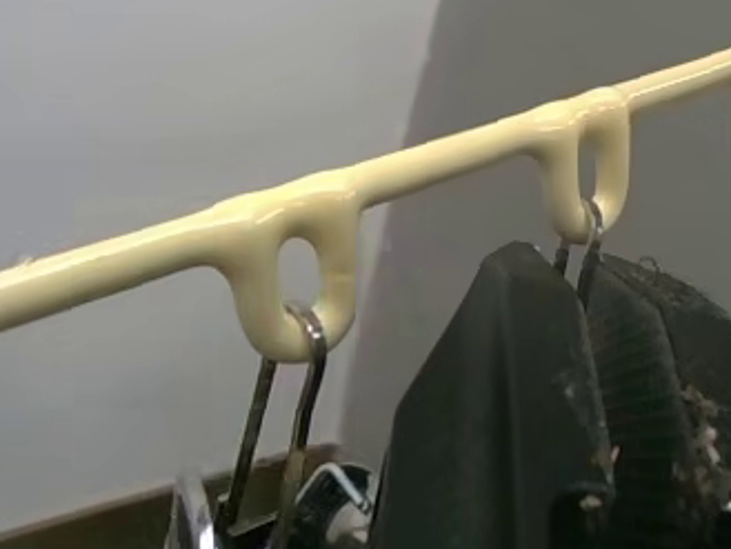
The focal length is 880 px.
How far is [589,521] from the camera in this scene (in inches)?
2.46

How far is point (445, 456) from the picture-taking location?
6.7cm

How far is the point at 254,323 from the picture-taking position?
0.299 ft

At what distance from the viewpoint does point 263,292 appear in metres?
0.089

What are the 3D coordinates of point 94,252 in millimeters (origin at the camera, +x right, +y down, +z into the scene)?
(-24, -2, 83)

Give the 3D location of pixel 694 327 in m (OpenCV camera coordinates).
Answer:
(0.030, 0.005, 0.077)

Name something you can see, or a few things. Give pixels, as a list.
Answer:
- metal clip (265, 543)

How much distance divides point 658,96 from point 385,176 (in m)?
0.042

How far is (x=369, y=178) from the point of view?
9.2 centimetres

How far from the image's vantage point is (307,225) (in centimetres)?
8.9

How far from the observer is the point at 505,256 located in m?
0.090

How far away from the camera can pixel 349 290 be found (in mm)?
93
